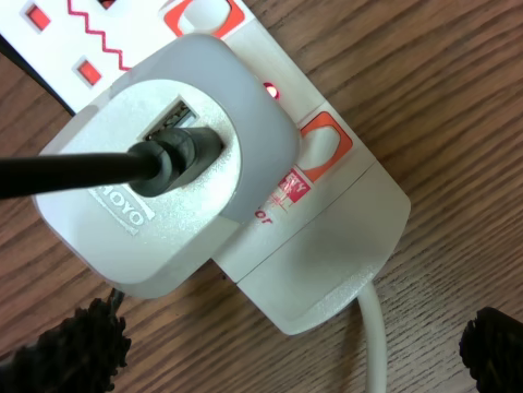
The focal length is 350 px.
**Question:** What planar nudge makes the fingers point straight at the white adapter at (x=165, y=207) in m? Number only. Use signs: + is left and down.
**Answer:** [+0.033, -0.033]

